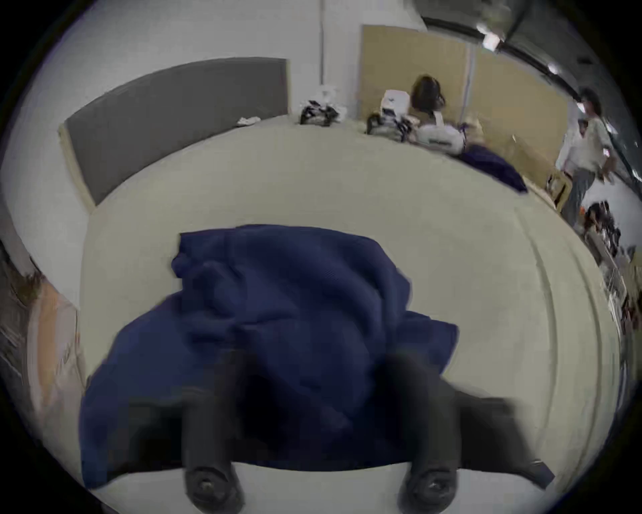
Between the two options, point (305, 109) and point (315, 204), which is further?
point (305, 109)

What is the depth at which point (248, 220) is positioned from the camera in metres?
0.203

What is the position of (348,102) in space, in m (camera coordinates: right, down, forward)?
(0.259, -1.439, 1.367)

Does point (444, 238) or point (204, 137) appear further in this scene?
point (204, 137)

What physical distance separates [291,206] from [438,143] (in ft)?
1.784

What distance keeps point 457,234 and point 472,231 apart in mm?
34

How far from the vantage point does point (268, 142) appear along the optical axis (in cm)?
44.5

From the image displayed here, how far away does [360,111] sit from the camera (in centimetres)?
148.2

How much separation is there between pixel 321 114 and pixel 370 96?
1.244 m

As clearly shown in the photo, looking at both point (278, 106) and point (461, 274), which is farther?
point (278, 106)

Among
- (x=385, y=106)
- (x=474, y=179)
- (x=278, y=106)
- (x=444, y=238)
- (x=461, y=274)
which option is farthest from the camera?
(x=278, y=106)

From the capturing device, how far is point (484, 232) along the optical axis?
0.657 feet

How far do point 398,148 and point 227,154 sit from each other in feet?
1.482

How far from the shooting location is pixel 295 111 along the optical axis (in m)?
0.996

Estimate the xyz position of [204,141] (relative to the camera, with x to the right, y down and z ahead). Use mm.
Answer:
(-471, -469, 579)

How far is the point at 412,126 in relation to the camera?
19.30 inches

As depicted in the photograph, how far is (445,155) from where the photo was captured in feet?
1.515

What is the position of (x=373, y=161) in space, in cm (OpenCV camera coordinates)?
(10.6, -19.5, 34.2)

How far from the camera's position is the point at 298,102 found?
98.0cm

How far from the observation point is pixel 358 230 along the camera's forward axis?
0.628 ft

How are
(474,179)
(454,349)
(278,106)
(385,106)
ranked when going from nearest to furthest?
(454,349)
(474,179)
(385,106)
(278,106)

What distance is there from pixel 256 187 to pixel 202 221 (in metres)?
0.095

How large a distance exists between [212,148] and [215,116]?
13.26 inches
